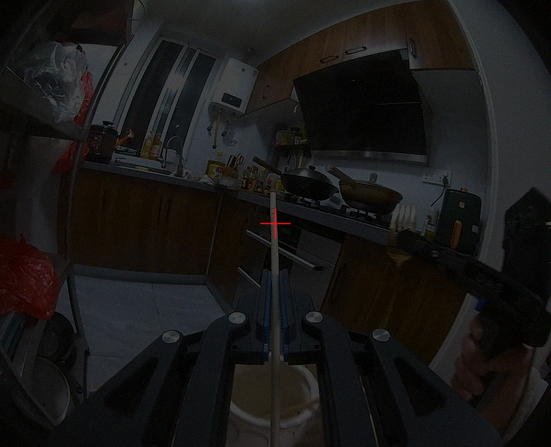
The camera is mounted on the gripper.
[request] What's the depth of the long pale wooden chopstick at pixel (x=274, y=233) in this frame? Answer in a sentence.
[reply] The distance from the camera to the long pale wooden chopstick at pixel (x=274, y=233) comes out to 15.5 cm.
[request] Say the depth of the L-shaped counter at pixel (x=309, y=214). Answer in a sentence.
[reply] The distance from the camera to the L-shaped counter at pixel (x=309, y=214) comes out to 76.9 cm.
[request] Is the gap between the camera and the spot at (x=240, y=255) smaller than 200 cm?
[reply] yes
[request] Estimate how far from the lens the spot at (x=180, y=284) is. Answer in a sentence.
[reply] From where the picture was taken, the spot at (x=180, y=284) is about 147.8 cm away.
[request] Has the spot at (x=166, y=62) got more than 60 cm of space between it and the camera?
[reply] yes
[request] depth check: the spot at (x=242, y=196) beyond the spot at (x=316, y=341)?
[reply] yes
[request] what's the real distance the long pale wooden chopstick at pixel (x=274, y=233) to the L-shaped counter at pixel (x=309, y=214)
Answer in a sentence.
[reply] The straight-line distance between the long pale wooden chopstick at pixel (x=274, y=233) and the L-shaped counter at pixel (x=309, y=214) is 63.0 cm.
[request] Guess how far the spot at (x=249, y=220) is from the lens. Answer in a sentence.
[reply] The distance from the camera to the spot at (x=249, y=220) is 115.6 cm.
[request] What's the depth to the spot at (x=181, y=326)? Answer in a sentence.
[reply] The estimated depth of the spot at (x=181, y=326) from the camera is 102.9 cm.
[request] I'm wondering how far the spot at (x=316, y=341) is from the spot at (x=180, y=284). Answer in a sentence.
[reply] From the spot at (x=180, y=284) to the spot at (x=316, y=341) it is 163.4 cm.
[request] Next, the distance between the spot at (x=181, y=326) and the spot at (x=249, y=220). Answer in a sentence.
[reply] The straight-line distance between the spot at (x=181, y=326) and the spot at (x=249, y=220) is 72.7 cm.
